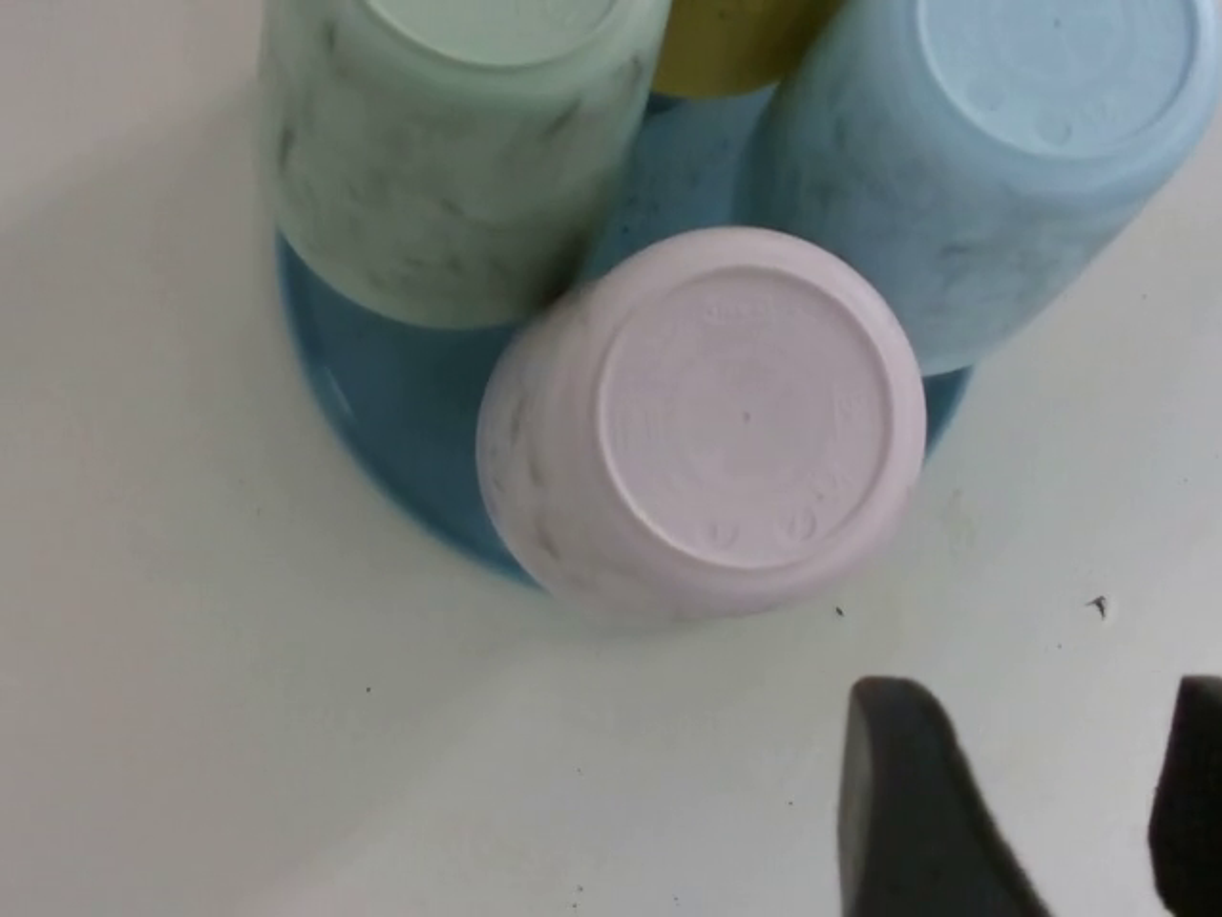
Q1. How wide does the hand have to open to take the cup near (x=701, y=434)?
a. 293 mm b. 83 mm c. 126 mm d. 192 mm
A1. b. 83 mm

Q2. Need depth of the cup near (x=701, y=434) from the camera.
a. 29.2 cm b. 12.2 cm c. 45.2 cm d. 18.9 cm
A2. d. 18.9 cm

